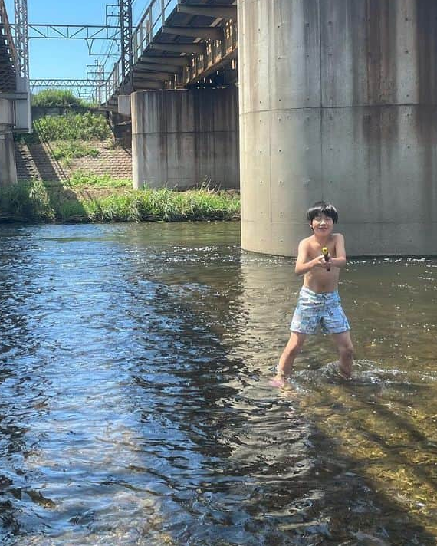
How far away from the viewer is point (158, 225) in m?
29.7

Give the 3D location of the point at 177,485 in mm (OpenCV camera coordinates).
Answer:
(-243, 1249, 5365)

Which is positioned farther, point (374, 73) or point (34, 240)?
point (34, 240)

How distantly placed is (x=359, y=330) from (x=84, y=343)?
311 centimetres

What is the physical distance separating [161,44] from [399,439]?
1282 inches

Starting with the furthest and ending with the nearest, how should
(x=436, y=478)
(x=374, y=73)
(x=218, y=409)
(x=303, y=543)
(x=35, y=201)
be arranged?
(x=35, y=201) → (x=374, y=73) → (x=218, y=409) → (x=436, y=478) → (x=303, y=543)

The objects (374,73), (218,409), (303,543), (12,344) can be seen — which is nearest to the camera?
(303,543)

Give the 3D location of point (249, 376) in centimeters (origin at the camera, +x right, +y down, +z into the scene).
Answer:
(28, 92, 807)

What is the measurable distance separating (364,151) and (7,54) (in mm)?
23873

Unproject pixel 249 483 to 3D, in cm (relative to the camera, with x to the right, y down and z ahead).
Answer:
(19, 124, 535)

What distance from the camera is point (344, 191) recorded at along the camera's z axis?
1681 centimetres

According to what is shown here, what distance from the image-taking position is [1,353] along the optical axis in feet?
30.6

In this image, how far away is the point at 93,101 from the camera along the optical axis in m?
69.1

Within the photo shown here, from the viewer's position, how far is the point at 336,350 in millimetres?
8783

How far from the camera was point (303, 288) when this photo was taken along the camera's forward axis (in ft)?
26.7

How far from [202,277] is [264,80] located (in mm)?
4843

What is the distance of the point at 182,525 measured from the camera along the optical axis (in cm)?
478

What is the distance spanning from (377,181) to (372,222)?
788 millimetres

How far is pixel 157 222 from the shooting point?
31.4 meters

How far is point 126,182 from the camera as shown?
48105 millimetres

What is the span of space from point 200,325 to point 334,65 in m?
7.97

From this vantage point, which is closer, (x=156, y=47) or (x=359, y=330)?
(x=359, y=330)

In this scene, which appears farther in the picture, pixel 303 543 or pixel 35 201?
pixel 35 201
